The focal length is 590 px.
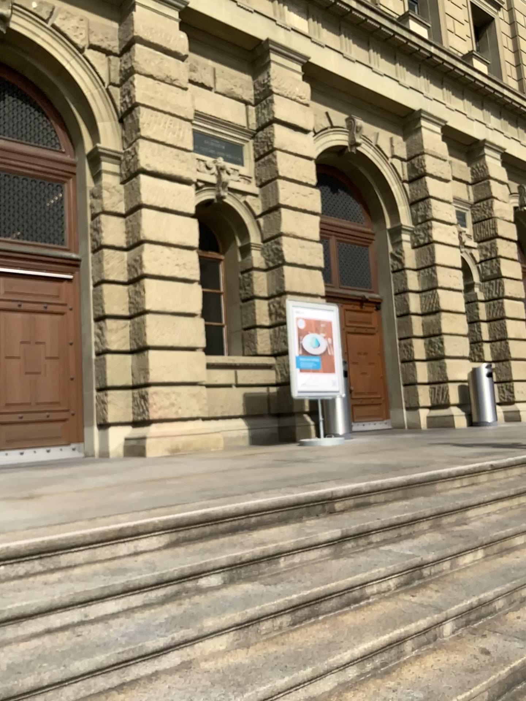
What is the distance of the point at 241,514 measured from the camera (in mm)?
3125

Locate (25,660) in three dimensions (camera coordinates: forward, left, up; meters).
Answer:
(1.90, 0.76, -1.02)

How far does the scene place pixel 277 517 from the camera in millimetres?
3219

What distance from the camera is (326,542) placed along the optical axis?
3088 mm

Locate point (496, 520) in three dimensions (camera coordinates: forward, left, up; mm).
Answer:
(3670, -1456, -1104)

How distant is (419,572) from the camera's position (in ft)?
9.65

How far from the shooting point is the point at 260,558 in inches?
110

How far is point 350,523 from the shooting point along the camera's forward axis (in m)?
3.29

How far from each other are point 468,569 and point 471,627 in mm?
511

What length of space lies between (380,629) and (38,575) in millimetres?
1370

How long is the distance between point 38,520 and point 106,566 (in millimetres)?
460

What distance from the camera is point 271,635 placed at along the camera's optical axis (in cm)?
229

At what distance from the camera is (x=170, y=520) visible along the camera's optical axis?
2896 millimetres

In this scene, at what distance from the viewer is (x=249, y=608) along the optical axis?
2330 millimetres

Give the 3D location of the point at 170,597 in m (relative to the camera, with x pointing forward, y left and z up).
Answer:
(2.36, 0.37, -1.01)
